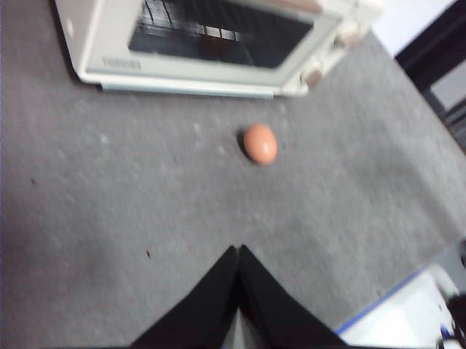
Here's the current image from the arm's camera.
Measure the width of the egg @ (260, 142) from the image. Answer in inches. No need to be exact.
~2 in
